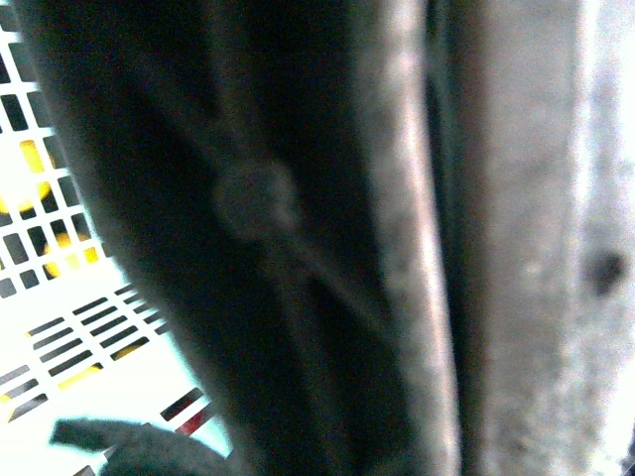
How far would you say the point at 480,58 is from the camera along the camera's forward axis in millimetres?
59

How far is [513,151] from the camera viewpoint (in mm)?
64

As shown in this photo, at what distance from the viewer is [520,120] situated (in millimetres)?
62
